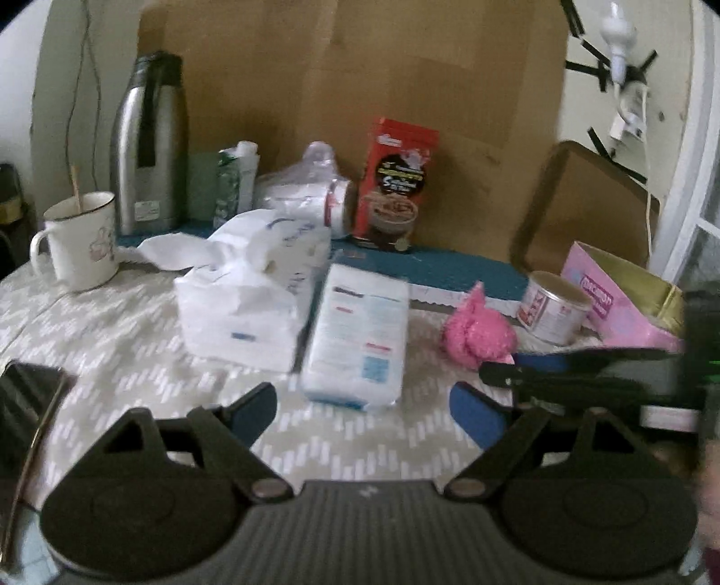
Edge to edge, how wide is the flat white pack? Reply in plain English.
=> The true width of the flat white pack is 2.3 inches.
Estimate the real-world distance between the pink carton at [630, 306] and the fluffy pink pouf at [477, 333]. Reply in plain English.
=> The distance separating the pink carton and the fluffy pink pouf is roughly 9.2 inches.
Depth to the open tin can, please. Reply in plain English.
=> The range from the camera to the open tin can is 12.1 inches.
